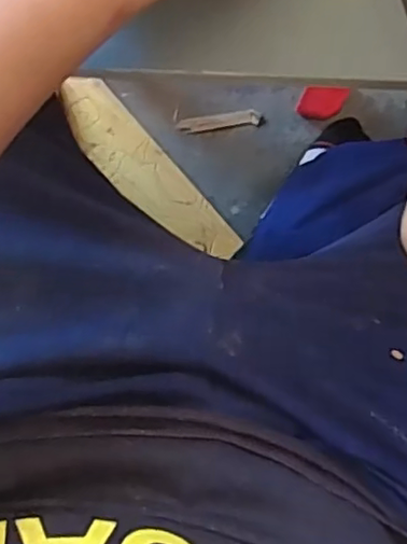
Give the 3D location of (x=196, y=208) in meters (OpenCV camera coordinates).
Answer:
(-0.009, -0.074, 0.747)

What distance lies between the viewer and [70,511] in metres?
0.285

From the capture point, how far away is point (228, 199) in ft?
2.502

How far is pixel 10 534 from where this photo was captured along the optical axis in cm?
27.2

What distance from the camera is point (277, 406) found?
1.166 feet

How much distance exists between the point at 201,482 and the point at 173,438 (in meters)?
0.023

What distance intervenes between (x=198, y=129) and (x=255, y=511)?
0.535m

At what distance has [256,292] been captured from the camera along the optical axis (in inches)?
15.18

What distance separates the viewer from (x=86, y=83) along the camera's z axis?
730mm

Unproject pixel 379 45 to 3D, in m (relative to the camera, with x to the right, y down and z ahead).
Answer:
(0.081, -0.106, 0.306)

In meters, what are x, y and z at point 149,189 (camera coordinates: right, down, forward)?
(-0.063, -0.096, 0.746)

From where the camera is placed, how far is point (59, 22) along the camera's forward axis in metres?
0.221

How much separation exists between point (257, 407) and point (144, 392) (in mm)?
59

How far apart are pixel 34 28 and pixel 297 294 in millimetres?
224

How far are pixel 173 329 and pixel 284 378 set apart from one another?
0.213 ft

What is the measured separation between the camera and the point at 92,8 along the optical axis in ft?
0.733

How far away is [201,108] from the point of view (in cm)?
76.8
